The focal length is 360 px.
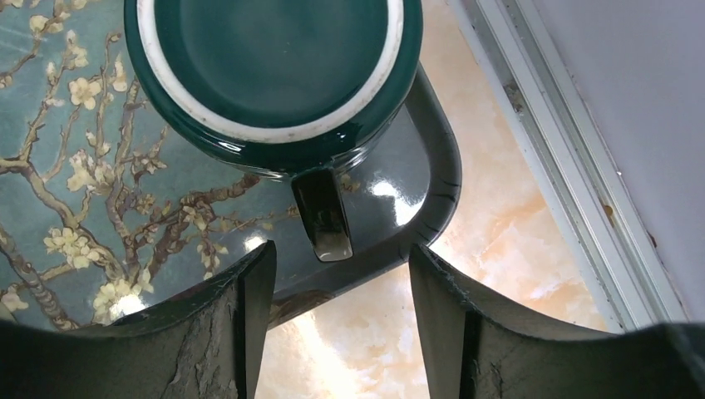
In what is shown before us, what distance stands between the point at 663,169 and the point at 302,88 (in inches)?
8.45

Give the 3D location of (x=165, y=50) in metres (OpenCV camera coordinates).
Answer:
(-0.048, -0.039, 0.092)

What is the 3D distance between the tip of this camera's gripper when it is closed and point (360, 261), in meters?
0.03

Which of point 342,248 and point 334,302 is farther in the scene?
point 334,302

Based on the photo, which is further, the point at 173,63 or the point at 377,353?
the point at 377,353

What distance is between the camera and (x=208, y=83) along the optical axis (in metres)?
0.09

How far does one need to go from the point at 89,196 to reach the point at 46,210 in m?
0.02

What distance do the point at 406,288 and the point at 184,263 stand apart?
115mm

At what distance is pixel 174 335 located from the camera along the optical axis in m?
0.06

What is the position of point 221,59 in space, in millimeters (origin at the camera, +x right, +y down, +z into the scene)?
(-35, -38, 94)

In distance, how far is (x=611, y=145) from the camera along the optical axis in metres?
0.23

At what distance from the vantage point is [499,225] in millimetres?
189

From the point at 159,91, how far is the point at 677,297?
305 millimetres

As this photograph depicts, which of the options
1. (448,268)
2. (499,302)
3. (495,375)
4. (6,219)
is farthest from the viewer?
(6,219)

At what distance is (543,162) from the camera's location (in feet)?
0.66

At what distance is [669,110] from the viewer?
0.18 meters

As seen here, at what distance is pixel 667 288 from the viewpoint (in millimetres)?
229

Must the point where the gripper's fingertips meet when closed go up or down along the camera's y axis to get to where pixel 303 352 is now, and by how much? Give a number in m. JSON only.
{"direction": "down", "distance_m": 0.059}

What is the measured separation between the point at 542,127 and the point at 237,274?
0.18m

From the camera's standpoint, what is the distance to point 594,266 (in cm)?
19.3

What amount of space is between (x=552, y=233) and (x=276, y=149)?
160 mm

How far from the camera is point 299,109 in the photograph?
9.5 centimetres

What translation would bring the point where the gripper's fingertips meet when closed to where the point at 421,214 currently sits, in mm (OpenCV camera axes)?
(39, -14, 32)

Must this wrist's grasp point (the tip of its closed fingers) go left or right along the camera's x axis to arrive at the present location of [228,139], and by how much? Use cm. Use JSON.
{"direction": "left", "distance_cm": 2.9}

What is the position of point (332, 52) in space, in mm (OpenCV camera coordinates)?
(-5, -39, 94)

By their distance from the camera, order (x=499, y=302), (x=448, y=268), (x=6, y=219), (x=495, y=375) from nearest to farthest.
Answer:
(x=495, y=375) < (x=499, y=302) < (x=448, y=268) < (x=6, y=219)

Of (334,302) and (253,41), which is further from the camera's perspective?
(334,302)
